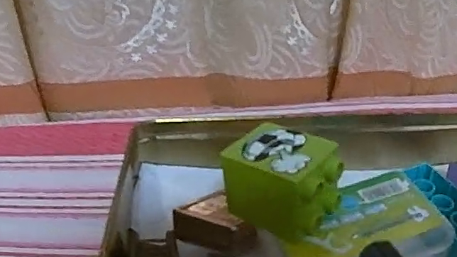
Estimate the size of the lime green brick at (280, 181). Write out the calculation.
Physical size: about 4.3 cm
Edge pixels: (266, 230), (295, 129)
Size in the image = sqrt((295 - 266)^2 + (230 - 129)^2) = 105 px
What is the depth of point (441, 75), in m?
0.406
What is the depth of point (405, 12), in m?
0.358
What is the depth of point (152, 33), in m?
0.363
